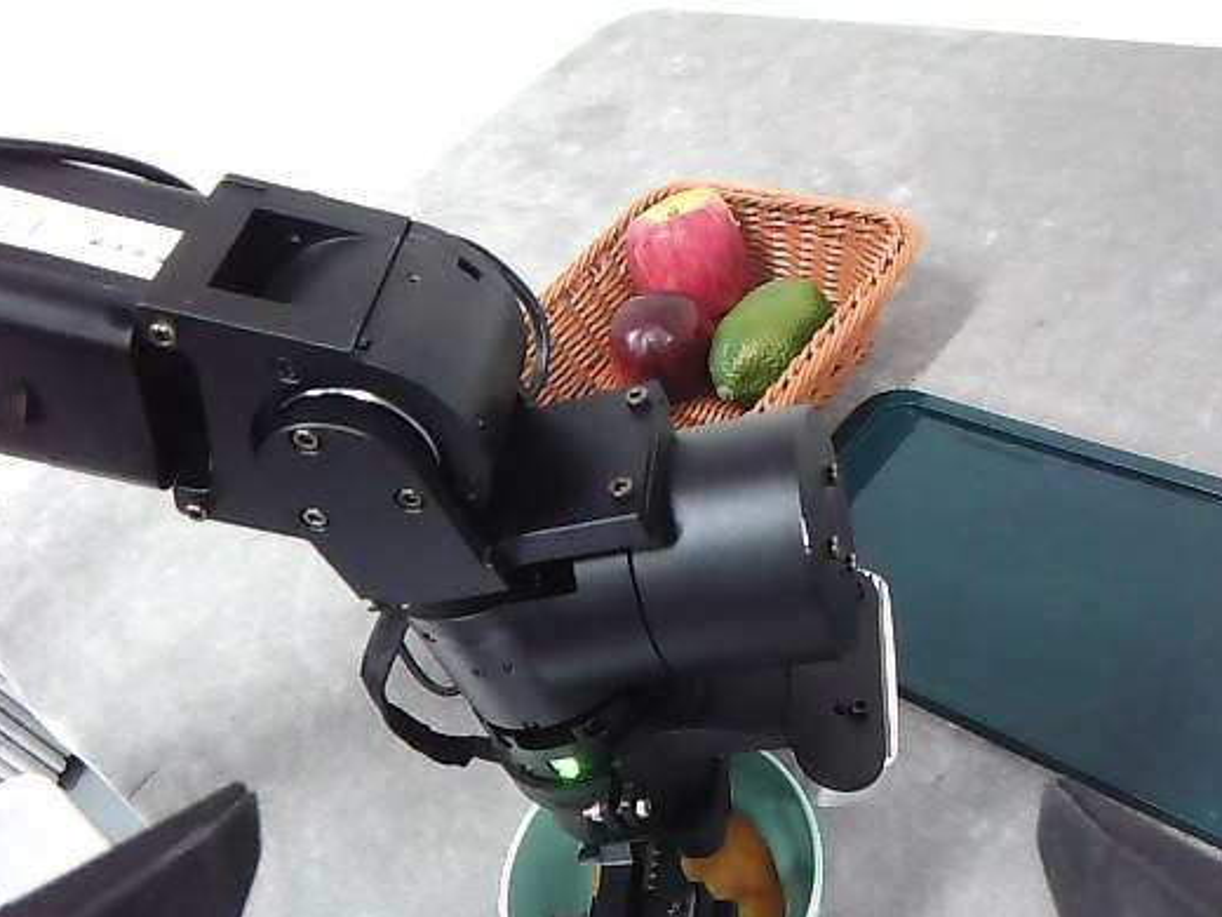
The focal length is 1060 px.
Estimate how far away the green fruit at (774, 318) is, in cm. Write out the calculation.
Physical span ≈ 7.7 cm
Opposite edges: (715, 389), (808, 279)
Span in pixels = √((808 − 715)² + (389 − 279)²) = 144 px
Distance from the camera = focal length × physical span ÷ span in pixels = 1060 × 7.7 ÷ 144 = 56.7 cm
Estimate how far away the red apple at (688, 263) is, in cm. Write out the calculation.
Physical span ≈ 7.2 cm
Opposite edges: (667, 199), (706, 317)
Span in pixels = √((706 − 667)² + (317 − 199)²) = 124 px
Distance from the camera = focal length × physical span ÷ span in pixels = 1060 × 7.2 ÷ 124 = 61.5 cm
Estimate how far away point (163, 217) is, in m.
0.211
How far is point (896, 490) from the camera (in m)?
0.532
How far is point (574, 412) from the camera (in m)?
0.239
